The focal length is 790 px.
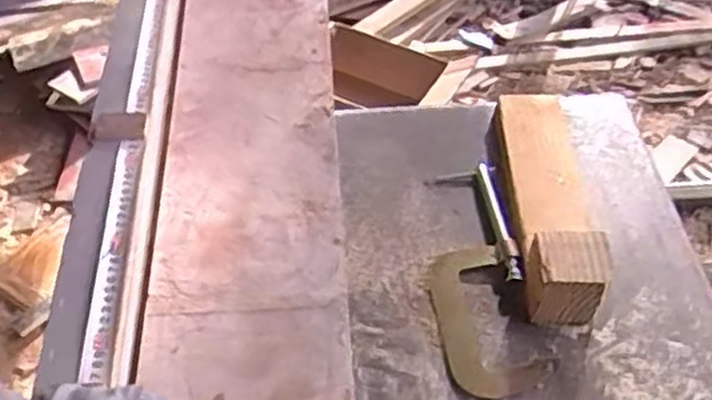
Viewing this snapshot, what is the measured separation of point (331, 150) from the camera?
812 millimetres

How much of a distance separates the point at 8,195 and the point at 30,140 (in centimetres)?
15.7

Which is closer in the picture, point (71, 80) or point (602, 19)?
point (71, 80)

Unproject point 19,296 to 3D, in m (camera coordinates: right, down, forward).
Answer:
(-0.681, 0.195, 1.583)

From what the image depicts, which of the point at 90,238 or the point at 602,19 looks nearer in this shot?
the point at 90,238

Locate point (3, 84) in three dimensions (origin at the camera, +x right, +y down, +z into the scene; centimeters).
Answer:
(-86.2, -28.2, 192.4)

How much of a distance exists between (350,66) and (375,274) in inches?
43.13

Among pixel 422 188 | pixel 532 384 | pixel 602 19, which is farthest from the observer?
pixel 602 19

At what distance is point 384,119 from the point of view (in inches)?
34.29

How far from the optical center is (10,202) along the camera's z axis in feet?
5.750

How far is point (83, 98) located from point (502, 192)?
126.9 centimetres

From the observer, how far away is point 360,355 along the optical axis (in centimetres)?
66.7

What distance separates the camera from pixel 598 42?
6.476 ft

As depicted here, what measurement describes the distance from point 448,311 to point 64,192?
1.281m

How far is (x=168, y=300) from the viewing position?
68.5 cm

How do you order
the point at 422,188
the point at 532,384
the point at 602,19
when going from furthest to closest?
the point at 602,19, the point at 422,188, the point at 532,384

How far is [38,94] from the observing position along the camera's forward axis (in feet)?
6.272

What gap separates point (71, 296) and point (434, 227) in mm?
336

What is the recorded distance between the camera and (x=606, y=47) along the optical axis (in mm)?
1972

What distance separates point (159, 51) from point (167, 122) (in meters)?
0.108

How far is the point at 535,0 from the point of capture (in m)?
2.147

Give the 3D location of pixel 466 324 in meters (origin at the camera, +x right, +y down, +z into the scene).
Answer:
(0.095, 0.108, 0.685)

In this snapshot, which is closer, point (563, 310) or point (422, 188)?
point (563, 310)
